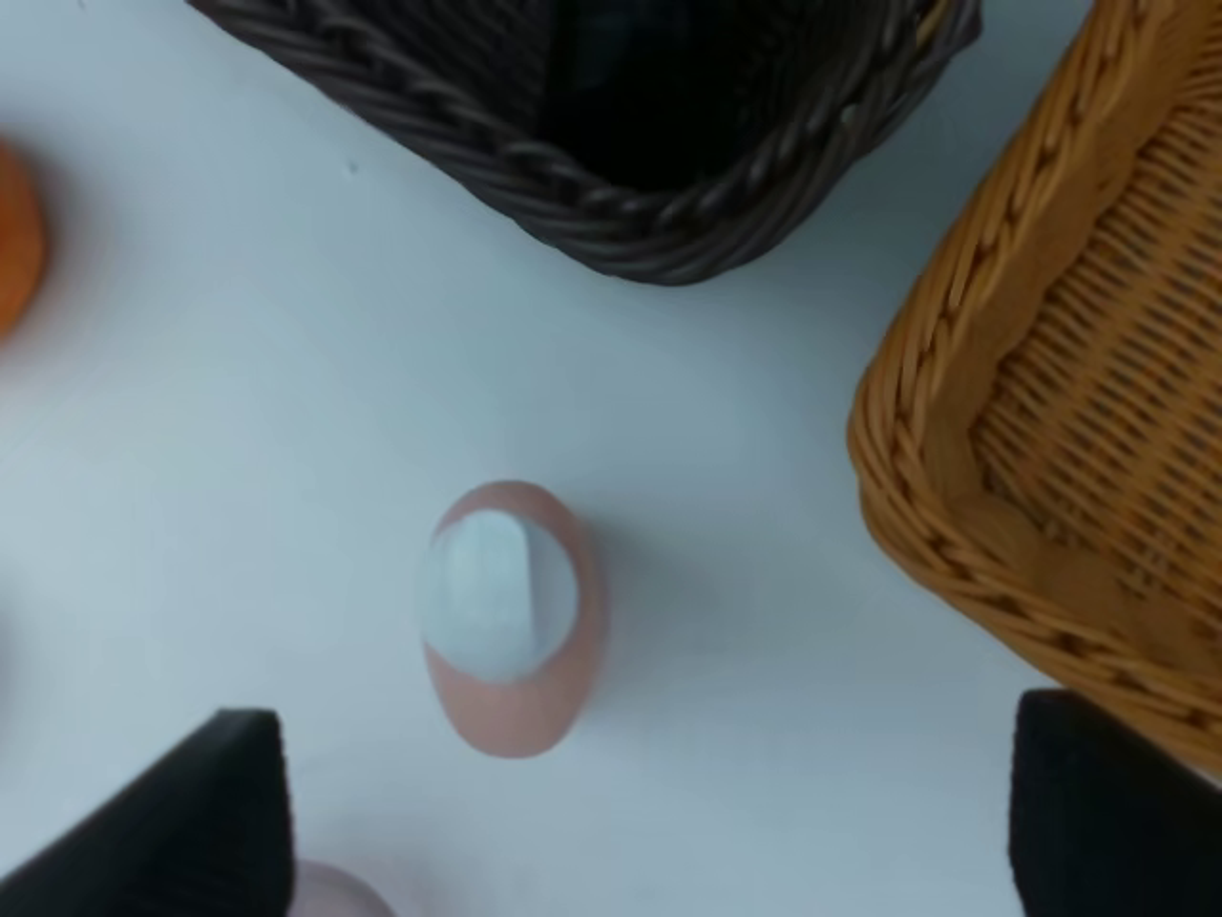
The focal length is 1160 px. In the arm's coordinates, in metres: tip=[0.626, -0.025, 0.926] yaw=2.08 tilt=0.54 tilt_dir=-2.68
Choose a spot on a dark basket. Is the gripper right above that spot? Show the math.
Dark basket: at (422, 96)
Going straight down, the gripper lands at: (592, 689)
Offset right in the picture ≈ -0.032 m
Offset up in the picture ≈ 0.108 m
Picture right, in the arm's axes = (cos(yaw), sin(yaw)) = (cos(2.08), sin(2.08)) = (-0.487, 0.873)
Picture up, in the arm's axes = (-sin(yaw), cos(yaw)) = (-0.873, -0.487)
Move = offset right · picture right + offset up · picture up = -0.032 · (-0.487, 0.873) + 0.108 · (-0.873, -0.487) = (-0.079, -0.081) m
Goal = tip + move = (0.626, -0.025) + (-0.079, -0.081) = (0.547, -0.106) m
Distance to move = √((-0.079)² + (-0.081)²) = 0.113 m
Lined up (within 0.02 m)? 0.113 ≥ 0.02, so no
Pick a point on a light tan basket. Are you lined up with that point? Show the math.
Light tan basket: at (1037, 430)
Going straight down, the gripper lands at: (592, 689)
Offset right in the picture ≈ 0.122 m
Offset up in the picture ≈ 0.064 m
Picture right, in the arm's axes = (cos(yaw), sin(yaw)) = (cos(2.08), sin(2.08)) = (-0.487, 0.873)
Picture up, in the arm's axes = (-sin(yaw), cos(yaw)) = (-0.873, -0.487)
Move = offset right · picture right + offset up · picture up = 0.122 · (-0.487, 0.873) + 0.064 · (-0.873, -0.487) = (-0.115, 0.075) m
Goal = tip + move = (0.626, -0.025) + (-0.115, 0.075) = (0.511, 0.050) m
Distance to move = √((-0.115)² + 0.075²) = 0.137 m
Lined up (within 0.02 m)? 0.137 ≥ 0.02, so no
